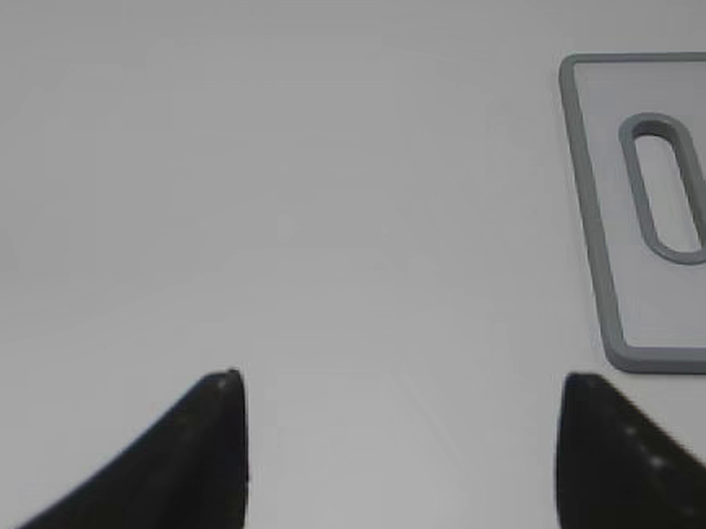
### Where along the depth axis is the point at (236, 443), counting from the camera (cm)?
About 11.4 centimetres

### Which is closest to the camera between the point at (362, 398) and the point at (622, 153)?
The point at (362, 398)

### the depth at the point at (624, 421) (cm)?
About 9.9 centimetres

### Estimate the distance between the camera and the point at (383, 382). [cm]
About 38.8 centimetres

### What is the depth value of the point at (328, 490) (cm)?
About 35.8 centimetres

